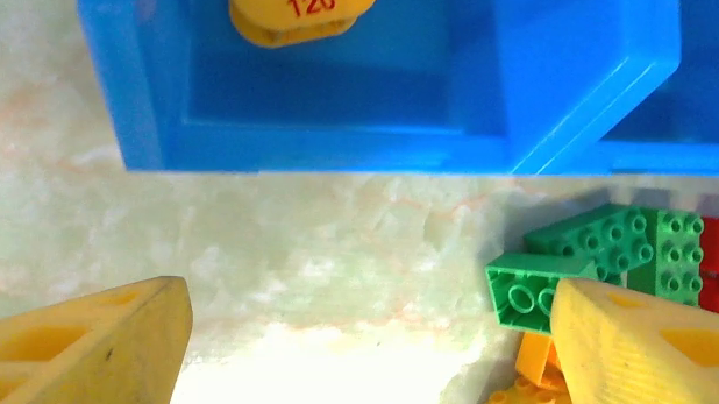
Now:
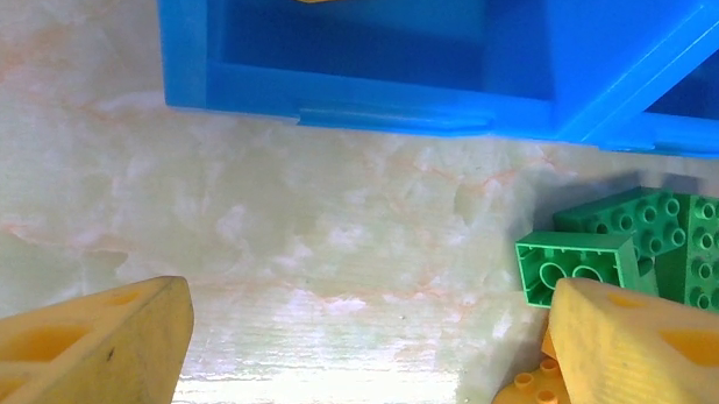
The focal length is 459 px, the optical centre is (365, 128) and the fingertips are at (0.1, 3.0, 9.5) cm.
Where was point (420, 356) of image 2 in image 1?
[396, 378]
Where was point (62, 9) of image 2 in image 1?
[33, 70]
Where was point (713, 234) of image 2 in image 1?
[682, 247]
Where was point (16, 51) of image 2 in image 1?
out of view
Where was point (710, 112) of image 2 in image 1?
[678, 127]
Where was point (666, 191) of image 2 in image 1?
[633, 208]
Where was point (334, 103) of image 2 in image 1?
[293, 154]
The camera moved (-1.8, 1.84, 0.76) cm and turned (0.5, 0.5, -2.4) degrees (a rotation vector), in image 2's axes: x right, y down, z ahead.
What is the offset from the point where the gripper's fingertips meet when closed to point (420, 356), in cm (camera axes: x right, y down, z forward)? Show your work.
In image 1: (396, 378)
Lens distortion: small
Without the rotation = (396, 378) rotated by (-0.5, -0.5, 2.4) degrees = (381, 384)
Shift in x = 381 - 420 = -39 px
Pixels from centre = 381 - 365 = 16 px
Depth = (focal length * move right - pixels from centre * move ahead) / shift = (459 * (-1.8) - 16 * 0.76) / (-39) = (-826.2 - 12.16) / (-39) = -838.36 / (-39) = 21.5 cm
Right of the camera = (x - centre x) * depth / focal length = (420 - 365) * 21.5 / 459 = 2.6 cm
Down from the camera = (y - centre y) * depth / focal length = (356 - 128) * 21.5 / 459 = 10.7 cm
Offset = (right, down, depth) - fingertips = (2.6, 10.7, 21.5) - (0.1, 3.0, 9.5) = (2.5, 7.7, 12.0) cm
Between the fingers? no
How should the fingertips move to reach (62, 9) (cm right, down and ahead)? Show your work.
In image 1: (33, 70)
Lens distortion: small
Without the rotation = (33, 70) rotated by (-0.5, -0.5, 2.4) degrees = (30, 60)
Shift in y = 60 - 9 = 51 px
Pixels from centre = 60 - 128 = -68 px
Depth = (focal length * move down - pixels from centre * move ahead) / shift = (459 * 1.84 - (-68) * 0.76) / 51 = (844.56 - (-51.68)) / 51 = 896.24 / 51 = 17.6 cm
Right of the camera ≈ -11.8 cm
Down from the camera ≈ -4.6 cm
Offset = (right, down, depth) - fingertips = (-11.8, -4.6, 17.6) - (0.1, 3.0, 9.5) = (-11.9, -7.6, 8.1) cm
Between the fingers? no
